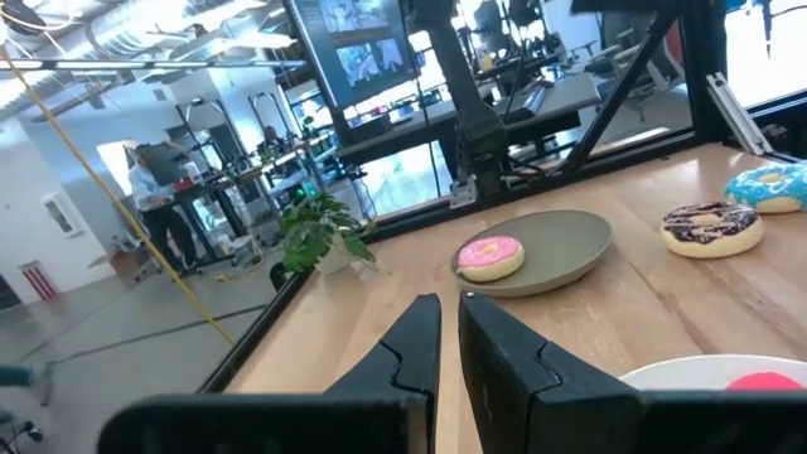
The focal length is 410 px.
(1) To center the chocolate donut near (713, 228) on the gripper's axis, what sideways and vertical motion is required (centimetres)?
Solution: 28.2 right, 7.4 down
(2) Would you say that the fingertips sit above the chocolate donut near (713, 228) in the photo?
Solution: no
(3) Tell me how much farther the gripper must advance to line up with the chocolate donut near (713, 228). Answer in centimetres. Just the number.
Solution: 26.8
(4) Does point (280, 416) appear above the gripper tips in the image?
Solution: no
